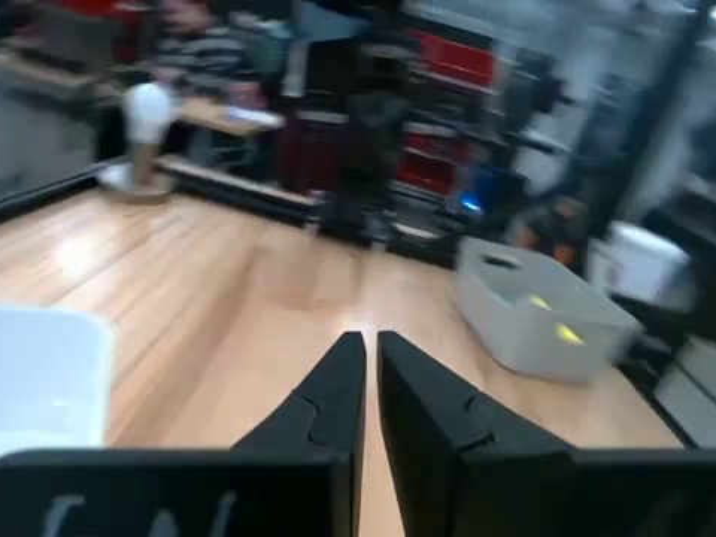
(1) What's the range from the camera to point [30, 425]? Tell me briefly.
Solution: The camera's distance to point [30, 425] comes out to 268mm.
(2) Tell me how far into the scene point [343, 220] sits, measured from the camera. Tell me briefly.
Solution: Point [343, 220] has a depth from the camera of 765mm.
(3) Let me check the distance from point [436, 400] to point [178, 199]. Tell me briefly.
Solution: The real-world distance between point [436, 400] and point [178, 199] is approximately 703mm.
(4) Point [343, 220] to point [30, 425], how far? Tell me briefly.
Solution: Point [343, 220] and point [30, 425] sit about 552mm from each other.
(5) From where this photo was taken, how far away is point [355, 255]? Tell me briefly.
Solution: The photo places point [355, 255] at a depth of 702mm.
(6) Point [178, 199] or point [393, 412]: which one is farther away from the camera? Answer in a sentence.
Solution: Out of point [178, 199] and point [393, 412], the one further from the camera is point [178, 199].
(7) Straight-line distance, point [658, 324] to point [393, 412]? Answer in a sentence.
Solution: The actual distance between point [658, 324] and point [393, 412] is close to 854mm.
